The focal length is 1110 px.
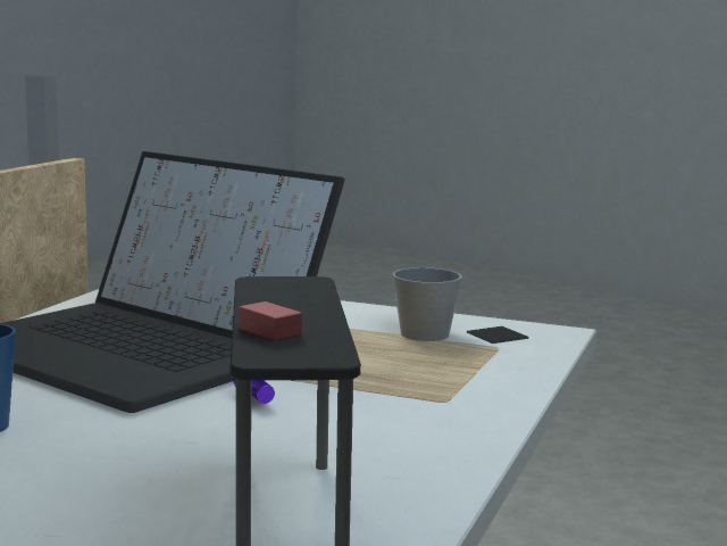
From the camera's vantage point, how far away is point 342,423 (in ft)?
2.404

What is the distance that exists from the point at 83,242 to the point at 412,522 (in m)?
0.991

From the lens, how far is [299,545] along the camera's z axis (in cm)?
82.4

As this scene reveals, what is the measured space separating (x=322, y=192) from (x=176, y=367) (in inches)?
10.58

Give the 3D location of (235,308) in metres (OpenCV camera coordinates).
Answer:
(-0.097, 0.027, 0.843)

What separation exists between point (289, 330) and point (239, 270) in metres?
0.584

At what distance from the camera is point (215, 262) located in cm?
136.6

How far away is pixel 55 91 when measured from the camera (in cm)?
273.9

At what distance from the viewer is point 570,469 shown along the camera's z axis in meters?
2.792

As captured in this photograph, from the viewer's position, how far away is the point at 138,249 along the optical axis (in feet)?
4.762

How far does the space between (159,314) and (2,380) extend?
38.6 centimetres

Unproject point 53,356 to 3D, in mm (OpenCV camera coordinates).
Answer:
(-344, 93, 1230)

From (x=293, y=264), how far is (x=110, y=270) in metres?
0.311

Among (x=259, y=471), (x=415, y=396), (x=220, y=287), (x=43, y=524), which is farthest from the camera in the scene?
(x=220, y=287)

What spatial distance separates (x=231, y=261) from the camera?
1351 mm

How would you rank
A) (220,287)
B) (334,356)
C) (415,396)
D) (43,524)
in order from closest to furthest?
(334,356)
(43,524)
(415,396)
(220,287)

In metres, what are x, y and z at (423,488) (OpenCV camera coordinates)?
(0.050, 0.181, 0.932)

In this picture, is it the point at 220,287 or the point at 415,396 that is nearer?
the point at 415,396

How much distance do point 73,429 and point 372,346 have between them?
0.416 meters

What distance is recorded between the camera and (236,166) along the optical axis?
1.388 m

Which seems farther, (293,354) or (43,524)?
(43,524)

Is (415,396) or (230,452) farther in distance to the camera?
(415,396)

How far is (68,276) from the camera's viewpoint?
5.502ft
